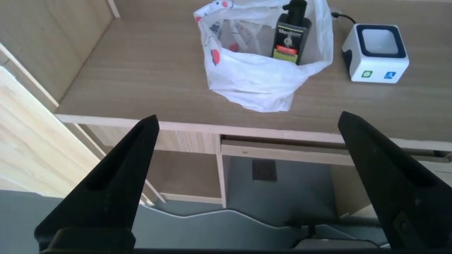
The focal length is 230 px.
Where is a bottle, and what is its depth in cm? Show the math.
Location: (294, 24)
Edges: (277, 25), (307, 34)
Apparent size = sqrt((307 - 277)^2 + (34 - 25)^2) = 31 px
Real size: about 6.1 cm
Distance from the camera = focal length * real size / apparent size = 230 * 6.1 / 31 = 45.3 cm
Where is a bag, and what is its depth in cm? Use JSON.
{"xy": [256, 80], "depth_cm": 39.7}
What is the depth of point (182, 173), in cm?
98.4
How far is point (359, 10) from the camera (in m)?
0.655
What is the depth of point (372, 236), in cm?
97.5
